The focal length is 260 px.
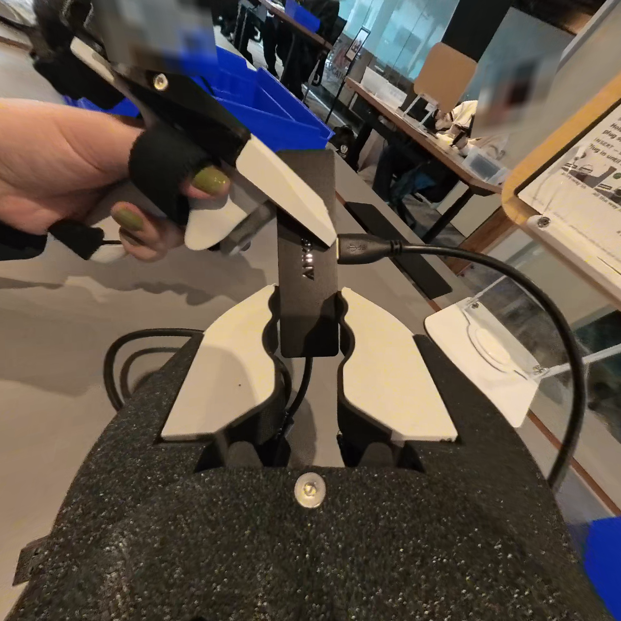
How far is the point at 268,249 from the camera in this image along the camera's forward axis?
31.9 centimetres

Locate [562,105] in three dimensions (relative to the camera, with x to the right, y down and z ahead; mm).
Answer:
(2497, -2023, 2577)

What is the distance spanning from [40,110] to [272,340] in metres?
0.135

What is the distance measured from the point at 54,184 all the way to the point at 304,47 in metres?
3.643

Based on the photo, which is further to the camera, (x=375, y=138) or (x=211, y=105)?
(x=375, y=138)

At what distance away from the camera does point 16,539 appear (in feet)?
0.376

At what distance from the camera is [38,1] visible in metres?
0.117

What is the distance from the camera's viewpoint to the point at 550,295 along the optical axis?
9.638 ft

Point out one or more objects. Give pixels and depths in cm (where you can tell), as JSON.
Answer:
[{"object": "black USB cable", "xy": [470, 258]}, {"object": "grey worktop", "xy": [84, 319], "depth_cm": 18.0}, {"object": "black hub", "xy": [307, 268], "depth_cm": 13.2}]

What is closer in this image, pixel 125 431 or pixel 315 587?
pixel 315 587

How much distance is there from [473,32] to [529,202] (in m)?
1.748

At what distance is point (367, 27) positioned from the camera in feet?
12.901

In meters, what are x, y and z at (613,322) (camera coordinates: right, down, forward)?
(3.138, 0.122, 2.702)

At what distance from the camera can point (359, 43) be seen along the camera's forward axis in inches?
115.22

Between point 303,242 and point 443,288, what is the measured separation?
1.374 ft

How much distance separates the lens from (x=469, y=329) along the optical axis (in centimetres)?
40.5

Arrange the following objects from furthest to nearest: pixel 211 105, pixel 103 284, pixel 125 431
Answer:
pixel 103 284
pixel 211 105
pixel 125 431

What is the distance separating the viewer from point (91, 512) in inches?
1.91
